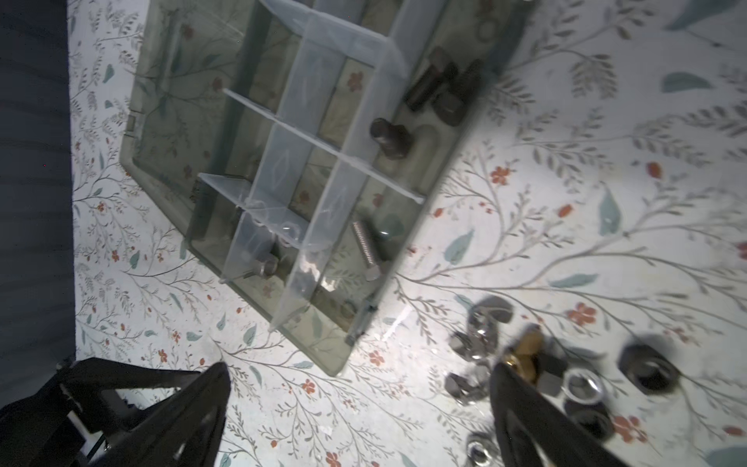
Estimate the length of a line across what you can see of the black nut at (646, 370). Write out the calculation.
True span ≈ 2.3 cm
Opposite edges: (634, 385), (661, 355)
Span in the image = sqrt((661 - 634)^2 + (385 - 355)^2) = 40 px
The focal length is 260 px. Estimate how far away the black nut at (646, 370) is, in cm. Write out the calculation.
Depth = focal length * true span / span in the image = 260 * 2.3 / 40 = 14.9 cm
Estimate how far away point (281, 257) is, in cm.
27.9
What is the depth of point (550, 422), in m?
0.070
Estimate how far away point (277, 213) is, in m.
0.242
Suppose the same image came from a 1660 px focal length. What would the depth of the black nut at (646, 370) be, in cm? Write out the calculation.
Depth = focal length * true span / span in the image = 1660 * 2.3 / 40 = 95.4 cm
